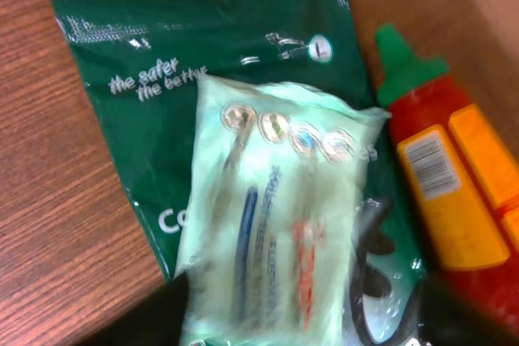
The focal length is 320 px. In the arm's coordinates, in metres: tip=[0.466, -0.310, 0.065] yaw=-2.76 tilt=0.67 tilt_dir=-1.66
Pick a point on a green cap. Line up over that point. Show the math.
Green cap: pixel (410, 70)
Spot straight below the gripper: (256, 255)
Gap right in the image ≈ 0.079 m
Gap up in the image ≈ 0.103 m
Image right, in the arm's axes = (cos(yaw), sin(yaw)) = (cos(-2.76), sin(-2.76)) = (-0.928, -0.372)
Image up, in the arm's axes = (-sin(yaw), cos(yaw)) = (0.372, -0.928)
Move = gap right × image right + gap up × image up = 0.079 × (-0.928, -0.372) + 0.103 × (0.372, -0.928) = (-0.035, -0.125) m
New position = tip + move = (0.466, -0.310) + (-0.035, -0.125) = (0.431, -0.435) m
Length of the move = √((-0.035)² + (-0.125)²) = 0.130 m
Lined up before moving (within 0.02 m)? 0.130 ≥ 0.02, so no
